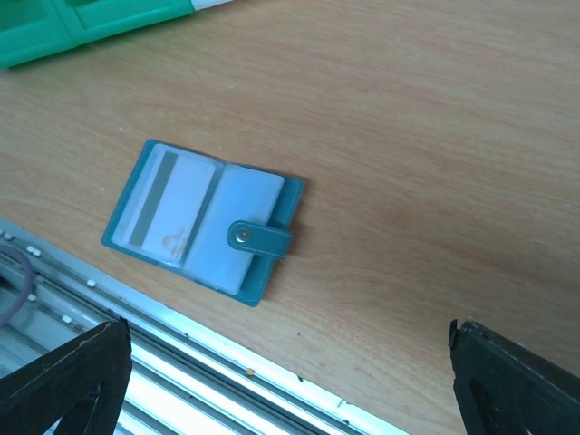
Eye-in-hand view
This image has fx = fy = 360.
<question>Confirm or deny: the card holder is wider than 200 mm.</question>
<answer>No</answer>
